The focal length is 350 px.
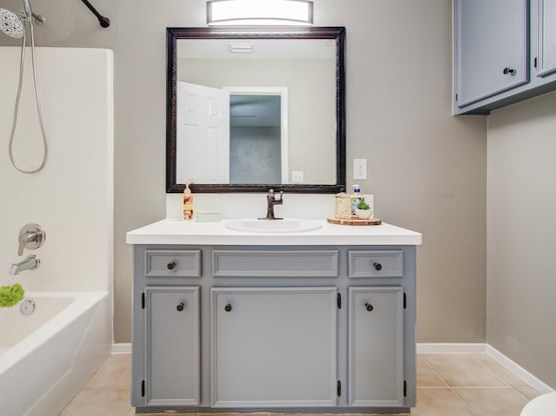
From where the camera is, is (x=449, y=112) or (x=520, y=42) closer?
(x=520, y=42)

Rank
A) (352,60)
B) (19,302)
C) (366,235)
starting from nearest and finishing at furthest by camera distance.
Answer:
(366,235) < (19,302) < (352,60)

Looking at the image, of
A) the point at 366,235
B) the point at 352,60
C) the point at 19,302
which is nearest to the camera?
the point at 366,235

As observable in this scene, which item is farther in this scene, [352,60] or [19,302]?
[352,60]

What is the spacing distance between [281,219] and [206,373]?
0.85m

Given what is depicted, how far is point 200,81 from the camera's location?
6.40 feet

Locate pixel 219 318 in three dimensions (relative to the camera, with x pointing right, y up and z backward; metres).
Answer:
(-0.24, -0.45, -1.40)

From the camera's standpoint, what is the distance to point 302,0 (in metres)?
1.97

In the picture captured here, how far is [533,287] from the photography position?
178 centimetres

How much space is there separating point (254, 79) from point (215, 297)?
1228 millimetres

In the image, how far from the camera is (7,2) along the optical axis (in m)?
1.90

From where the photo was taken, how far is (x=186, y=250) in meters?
1.38

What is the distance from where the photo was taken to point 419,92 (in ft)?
6.74

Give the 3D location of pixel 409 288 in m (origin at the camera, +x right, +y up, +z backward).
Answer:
(0.54, -0.33, -1.45)

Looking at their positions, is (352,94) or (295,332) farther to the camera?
(352,94)

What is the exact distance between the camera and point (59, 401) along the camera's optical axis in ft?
4.74

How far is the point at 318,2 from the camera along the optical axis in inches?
79.2

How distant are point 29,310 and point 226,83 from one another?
1557 millimetres

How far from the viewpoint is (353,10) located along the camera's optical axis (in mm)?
2026

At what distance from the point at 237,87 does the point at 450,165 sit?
4.30 feet

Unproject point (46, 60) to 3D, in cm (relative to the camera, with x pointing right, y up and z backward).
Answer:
(-127, 81, -185)

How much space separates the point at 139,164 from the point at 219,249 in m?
0.91

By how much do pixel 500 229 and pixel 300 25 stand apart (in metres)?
1.61
